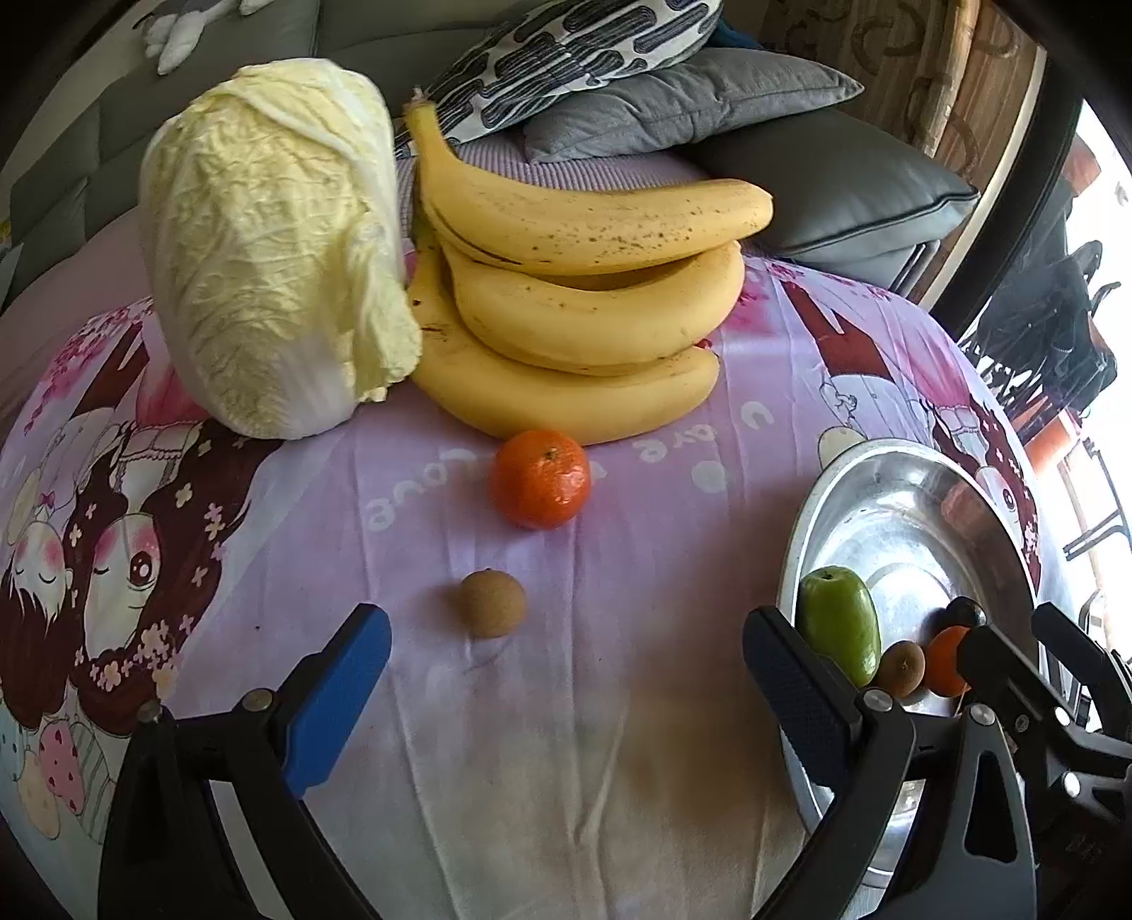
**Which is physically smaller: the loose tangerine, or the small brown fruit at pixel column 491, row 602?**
small brown fruit

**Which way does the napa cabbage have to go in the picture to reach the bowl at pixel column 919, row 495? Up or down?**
down

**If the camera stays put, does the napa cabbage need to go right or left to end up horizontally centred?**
right

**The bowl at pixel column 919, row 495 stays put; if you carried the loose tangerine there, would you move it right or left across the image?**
right

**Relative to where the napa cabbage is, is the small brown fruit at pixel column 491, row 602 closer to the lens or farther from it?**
farther

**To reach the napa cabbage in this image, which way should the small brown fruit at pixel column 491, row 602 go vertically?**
up

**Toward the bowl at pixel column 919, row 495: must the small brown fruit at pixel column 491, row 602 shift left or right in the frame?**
right

